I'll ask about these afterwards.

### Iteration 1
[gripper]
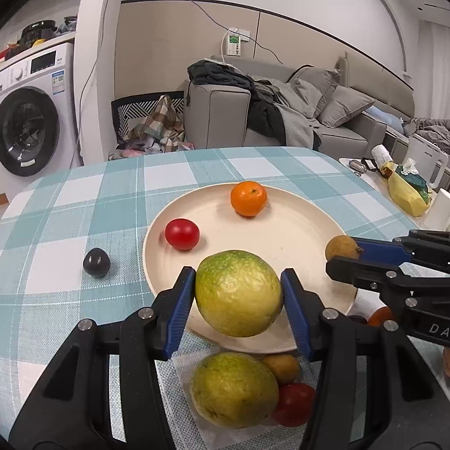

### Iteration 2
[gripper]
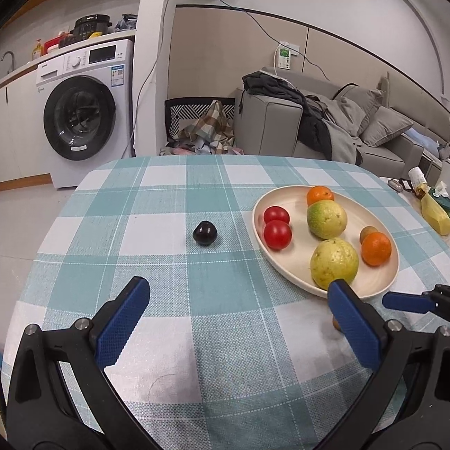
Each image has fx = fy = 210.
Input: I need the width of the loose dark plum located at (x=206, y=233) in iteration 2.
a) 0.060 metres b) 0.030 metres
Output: b) 0.030 metres
